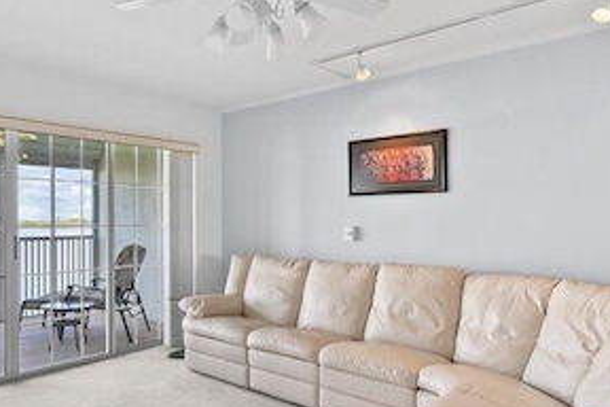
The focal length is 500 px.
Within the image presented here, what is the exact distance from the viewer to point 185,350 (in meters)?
4.45

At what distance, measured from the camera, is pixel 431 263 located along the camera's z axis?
14.2ft

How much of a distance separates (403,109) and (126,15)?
2.44 meters

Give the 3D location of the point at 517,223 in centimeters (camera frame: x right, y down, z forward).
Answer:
(142, 17, 399)

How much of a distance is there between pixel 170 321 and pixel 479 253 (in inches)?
117

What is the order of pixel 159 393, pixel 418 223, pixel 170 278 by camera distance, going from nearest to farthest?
pixel 159 393, pixel 418 223, pixel 170 278

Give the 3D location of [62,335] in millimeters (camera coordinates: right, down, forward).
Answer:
(-2253, 1228, 4185)

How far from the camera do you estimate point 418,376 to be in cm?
316

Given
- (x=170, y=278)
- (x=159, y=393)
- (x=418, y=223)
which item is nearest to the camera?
(x=159, y=393)

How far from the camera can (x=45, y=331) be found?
406 cm

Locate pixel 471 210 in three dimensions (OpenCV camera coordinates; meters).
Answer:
(1.17, 0.08, 4.17)

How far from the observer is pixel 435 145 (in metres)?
4.33

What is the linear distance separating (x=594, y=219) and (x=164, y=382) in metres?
3.25

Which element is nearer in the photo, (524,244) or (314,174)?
(524,244)

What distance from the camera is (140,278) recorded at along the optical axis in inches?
194

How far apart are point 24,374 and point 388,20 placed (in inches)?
150

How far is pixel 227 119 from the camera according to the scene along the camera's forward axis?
18.5ft

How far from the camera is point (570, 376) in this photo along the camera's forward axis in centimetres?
291

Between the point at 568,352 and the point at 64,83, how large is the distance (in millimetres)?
4021

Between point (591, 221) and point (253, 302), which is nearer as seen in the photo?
point (591, 221)

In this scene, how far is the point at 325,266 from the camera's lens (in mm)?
4452

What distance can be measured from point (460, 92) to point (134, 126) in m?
2.79

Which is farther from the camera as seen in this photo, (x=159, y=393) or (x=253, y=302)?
(x=253, y=302)
